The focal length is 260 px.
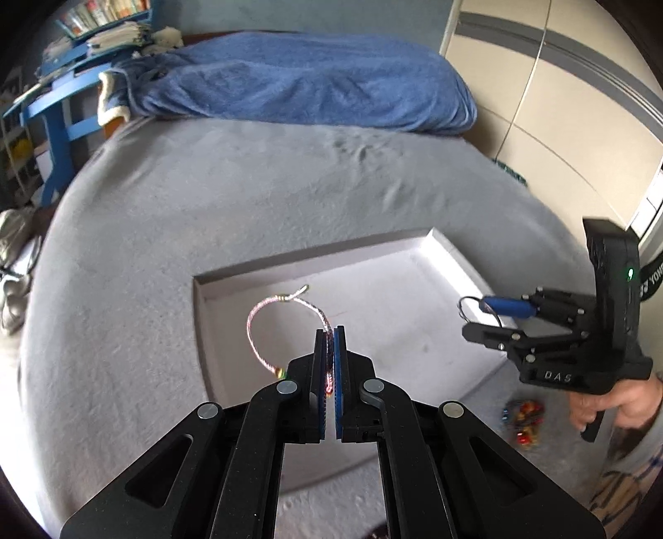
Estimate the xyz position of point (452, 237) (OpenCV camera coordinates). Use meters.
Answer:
(0.197, -0.060, 0.383)

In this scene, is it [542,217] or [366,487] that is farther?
[542,217]

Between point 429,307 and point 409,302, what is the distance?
2.6cm

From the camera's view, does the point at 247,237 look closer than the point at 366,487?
No

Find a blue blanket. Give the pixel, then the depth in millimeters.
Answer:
(298, 78), 627 millimeters

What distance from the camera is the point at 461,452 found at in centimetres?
4.7

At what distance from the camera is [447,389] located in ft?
0.69

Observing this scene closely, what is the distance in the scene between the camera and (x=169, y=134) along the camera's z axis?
1.634 ft

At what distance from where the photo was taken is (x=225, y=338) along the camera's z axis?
209mm

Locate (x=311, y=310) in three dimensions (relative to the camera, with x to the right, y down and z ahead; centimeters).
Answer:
(-1.9, 3.5, 24.6)

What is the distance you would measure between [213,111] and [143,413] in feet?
2.58

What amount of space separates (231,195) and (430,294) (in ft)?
1.02

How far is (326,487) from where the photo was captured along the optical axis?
142 mm

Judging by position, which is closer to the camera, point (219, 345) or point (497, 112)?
point (219, 345)

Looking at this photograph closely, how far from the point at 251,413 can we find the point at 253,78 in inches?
34.61

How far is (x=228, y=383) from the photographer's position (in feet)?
0.60

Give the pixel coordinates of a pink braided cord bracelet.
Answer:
[257, 319]

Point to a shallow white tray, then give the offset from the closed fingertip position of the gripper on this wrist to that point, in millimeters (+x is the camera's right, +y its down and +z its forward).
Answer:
(449, 248), offset (150, -67, 170)

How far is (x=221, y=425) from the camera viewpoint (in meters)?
0.06

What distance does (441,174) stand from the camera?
0.57m
